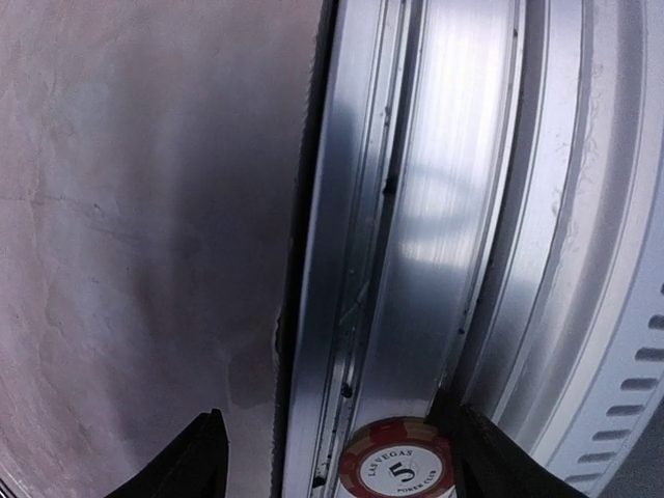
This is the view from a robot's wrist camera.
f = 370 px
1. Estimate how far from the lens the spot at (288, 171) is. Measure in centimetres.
Approximately 8.2 cm.
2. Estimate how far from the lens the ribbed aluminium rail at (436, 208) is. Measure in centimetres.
Approximately 8.0 cm.
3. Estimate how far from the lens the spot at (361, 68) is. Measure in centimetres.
Approximately 7.4 cm.
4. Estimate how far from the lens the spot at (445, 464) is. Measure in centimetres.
Approximately 9.4 cm.
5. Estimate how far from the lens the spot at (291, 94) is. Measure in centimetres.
Approximately 7.7 cm.
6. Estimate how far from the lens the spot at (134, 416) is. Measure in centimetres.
Approximately 11.1 cm.
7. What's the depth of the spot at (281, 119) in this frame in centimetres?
The depth is 7.9 cm.
